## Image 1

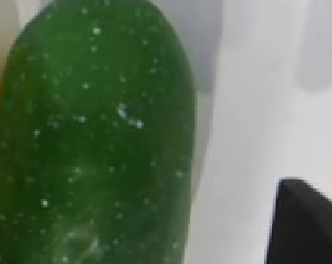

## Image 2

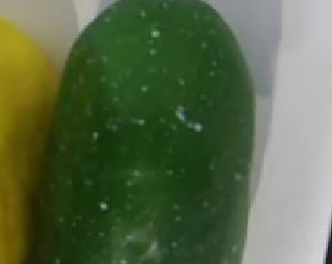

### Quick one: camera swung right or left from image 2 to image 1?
right

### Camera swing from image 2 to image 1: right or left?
right

